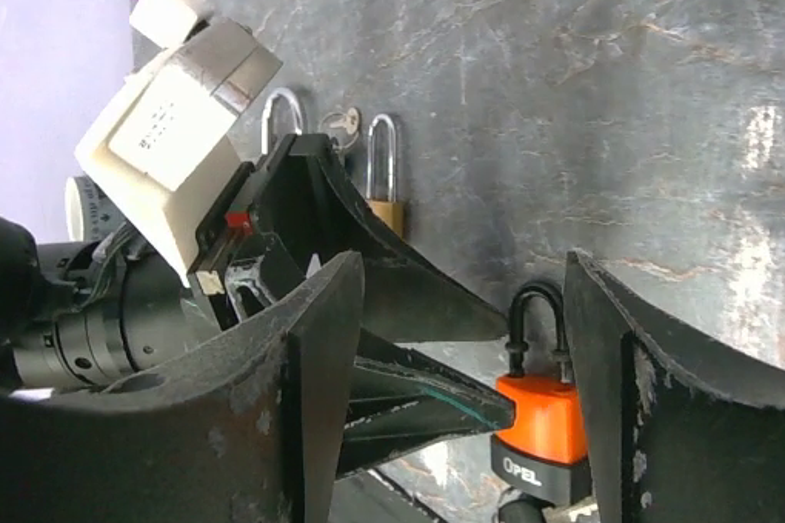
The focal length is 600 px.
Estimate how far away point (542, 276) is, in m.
0.260
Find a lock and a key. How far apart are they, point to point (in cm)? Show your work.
Lock: pixel (541, 453), depth ≈ 23.9 cm
Key: pixel (561, 517), depth ≈ 24.1 cm
Difference across the image ≈ 2.9 cm
Depth difference = 24.1 − 23.9 = 0.2 cm
Straight-line distance = √(difference across the image² + depth difference²) = √(2.9² + 0.2²) = 2.9 cm
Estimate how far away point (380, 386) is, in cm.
20.8
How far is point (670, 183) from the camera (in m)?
0.213
